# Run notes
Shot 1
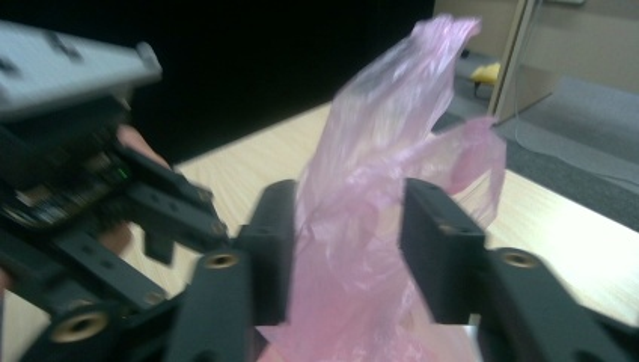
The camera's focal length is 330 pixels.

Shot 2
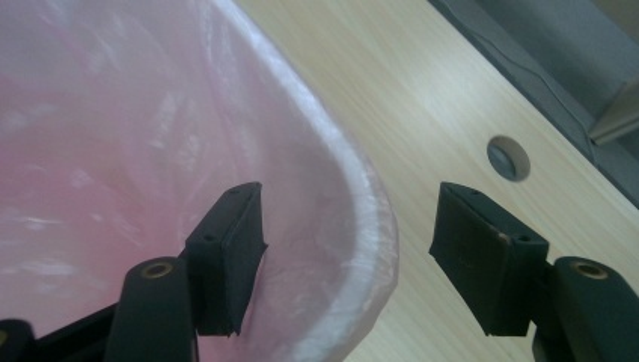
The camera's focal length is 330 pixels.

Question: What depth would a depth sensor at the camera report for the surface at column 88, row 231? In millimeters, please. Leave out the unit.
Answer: 212

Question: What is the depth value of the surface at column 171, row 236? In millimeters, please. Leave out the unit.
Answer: 220

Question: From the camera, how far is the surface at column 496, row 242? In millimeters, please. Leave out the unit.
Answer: 73

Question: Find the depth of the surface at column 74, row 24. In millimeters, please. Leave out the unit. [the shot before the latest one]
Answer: 660

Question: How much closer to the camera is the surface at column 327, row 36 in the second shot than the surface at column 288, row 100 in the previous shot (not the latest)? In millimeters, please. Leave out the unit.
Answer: 742

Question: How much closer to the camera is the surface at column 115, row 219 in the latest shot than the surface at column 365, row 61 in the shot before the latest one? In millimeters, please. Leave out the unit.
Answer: 973

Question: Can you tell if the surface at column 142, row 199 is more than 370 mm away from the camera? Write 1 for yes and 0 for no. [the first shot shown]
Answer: 0

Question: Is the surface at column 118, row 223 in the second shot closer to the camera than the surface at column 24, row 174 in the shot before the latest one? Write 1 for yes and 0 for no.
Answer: 0

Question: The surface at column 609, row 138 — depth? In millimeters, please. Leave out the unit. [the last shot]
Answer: 1302

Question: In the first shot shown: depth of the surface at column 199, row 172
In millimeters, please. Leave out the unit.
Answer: 503

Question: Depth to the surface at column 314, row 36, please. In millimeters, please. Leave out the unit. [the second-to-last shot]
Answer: 1022

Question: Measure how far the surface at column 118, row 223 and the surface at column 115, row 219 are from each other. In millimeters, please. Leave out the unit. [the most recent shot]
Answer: 4

